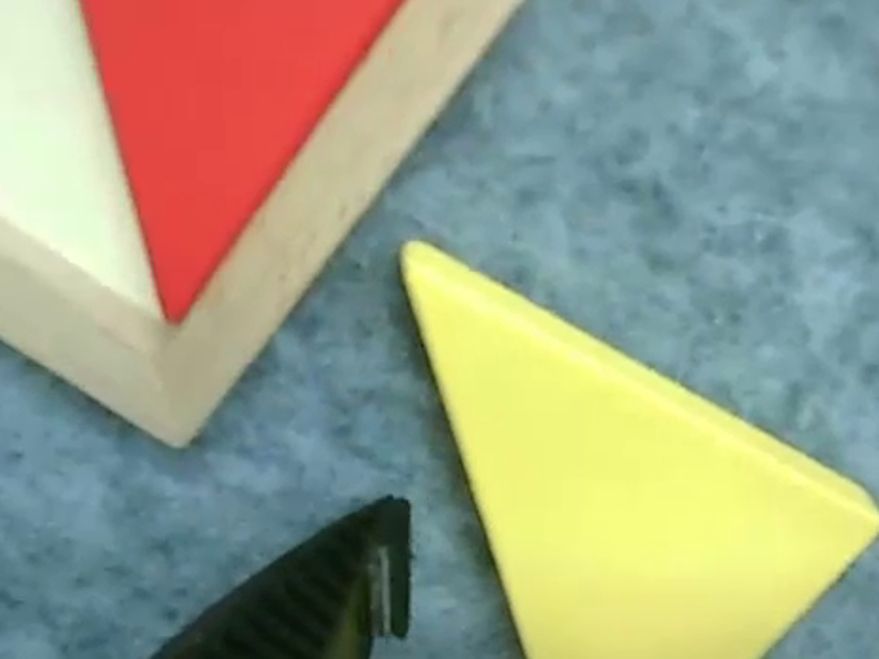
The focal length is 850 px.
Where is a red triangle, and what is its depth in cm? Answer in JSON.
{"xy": [234, 16], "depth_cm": 8.7}
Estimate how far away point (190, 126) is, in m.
0.091
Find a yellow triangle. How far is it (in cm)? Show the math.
Pixel: (663, 538)
Edge pixels: (488, 537), (776, 441)
Span in the image = sqrt((776 - 488)**2 + (537 - 441)**2) = 304 px
Physical span ~ 3.8 cm
Distance from the camera = focal length * physical span / span in the image = 850 * 3.8 / 304 = 10.6 cm
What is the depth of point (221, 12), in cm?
8.7
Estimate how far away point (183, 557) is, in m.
0.121
